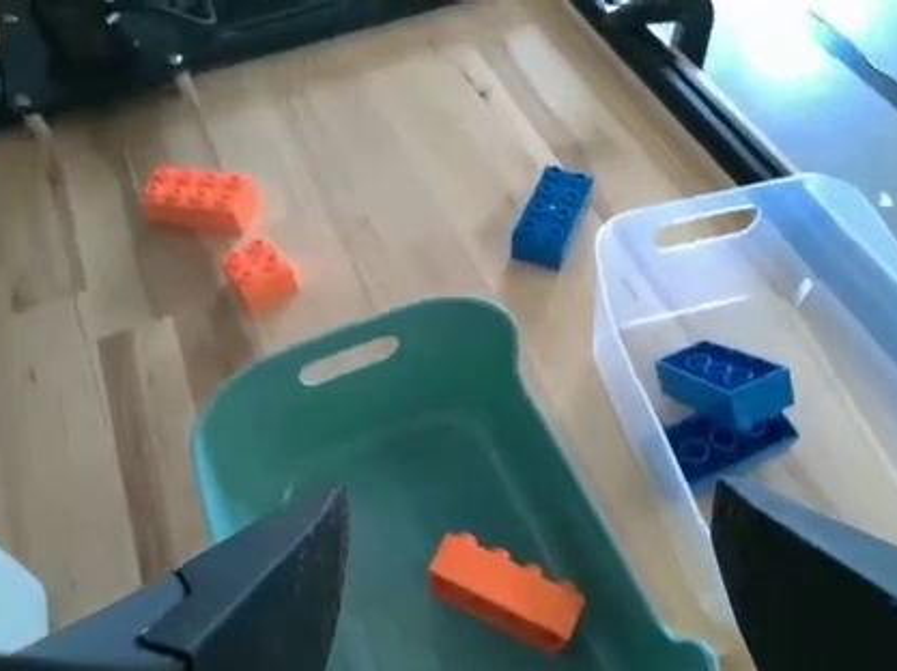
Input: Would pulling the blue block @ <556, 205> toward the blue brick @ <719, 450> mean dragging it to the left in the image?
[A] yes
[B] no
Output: B
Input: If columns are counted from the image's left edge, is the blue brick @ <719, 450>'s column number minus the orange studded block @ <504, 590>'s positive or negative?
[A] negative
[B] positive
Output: B
